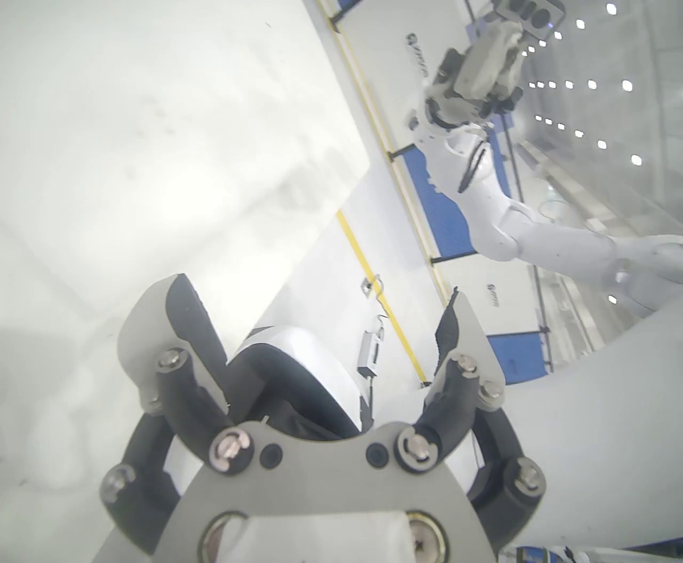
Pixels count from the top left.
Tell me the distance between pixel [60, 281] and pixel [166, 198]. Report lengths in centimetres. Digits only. 10.7
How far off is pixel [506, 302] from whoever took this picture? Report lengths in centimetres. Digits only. 334.1
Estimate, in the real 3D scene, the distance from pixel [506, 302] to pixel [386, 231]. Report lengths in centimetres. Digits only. 216.1
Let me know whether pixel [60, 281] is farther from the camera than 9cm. yes
